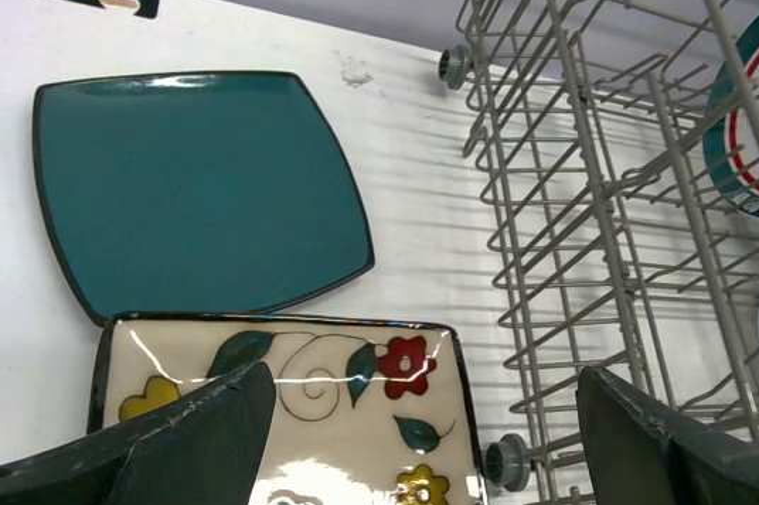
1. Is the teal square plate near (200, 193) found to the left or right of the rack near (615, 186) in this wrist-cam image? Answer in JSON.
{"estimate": "left"}
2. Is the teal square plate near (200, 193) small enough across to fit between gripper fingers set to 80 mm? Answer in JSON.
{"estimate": false}
